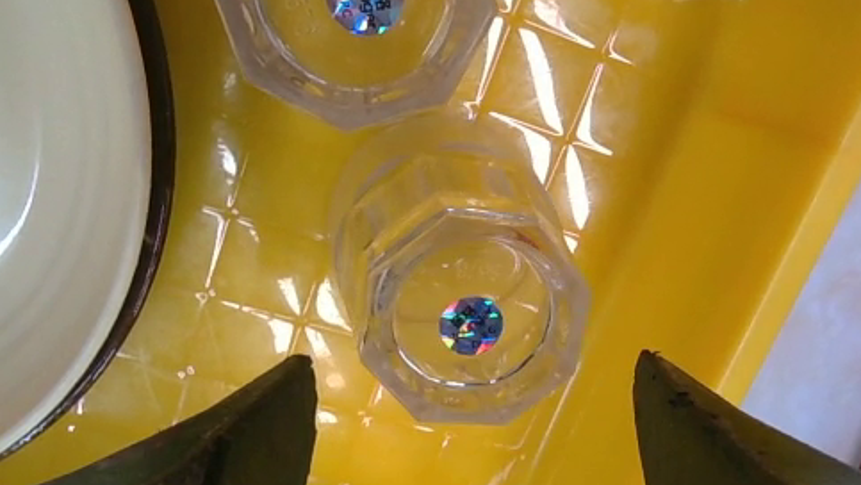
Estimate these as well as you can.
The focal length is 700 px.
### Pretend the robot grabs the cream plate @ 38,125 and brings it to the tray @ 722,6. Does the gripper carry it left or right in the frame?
right

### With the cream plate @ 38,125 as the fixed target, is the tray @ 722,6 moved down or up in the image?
down

